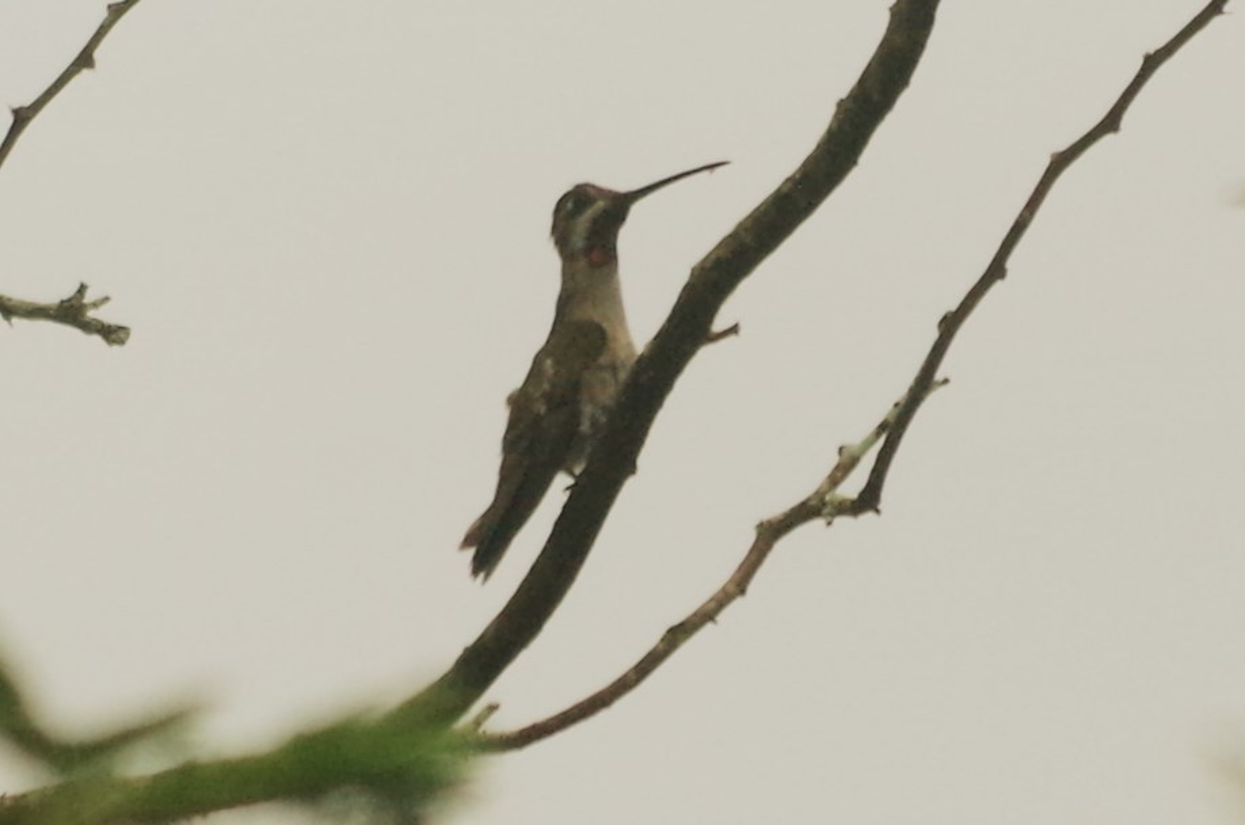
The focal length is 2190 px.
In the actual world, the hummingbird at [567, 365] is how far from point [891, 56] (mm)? About 147 millimetres
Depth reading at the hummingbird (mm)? About 507 millimetres
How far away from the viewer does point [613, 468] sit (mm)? About 412 millimetres
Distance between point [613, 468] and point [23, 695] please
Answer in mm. About 177 millimetres
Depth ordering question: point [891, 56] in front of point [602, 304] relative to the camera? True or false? True
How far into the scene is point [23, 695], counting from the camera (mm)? About 250 millimetres
